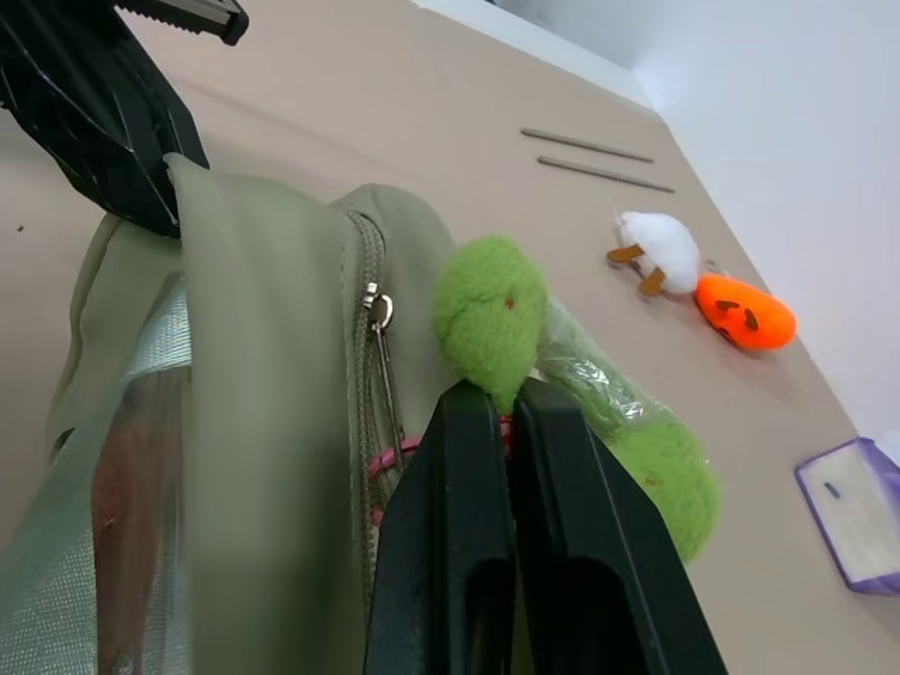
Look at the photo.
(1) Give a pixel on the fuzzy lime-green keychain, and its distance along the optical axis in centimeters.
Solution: (492, 317), 8.9 centimetres
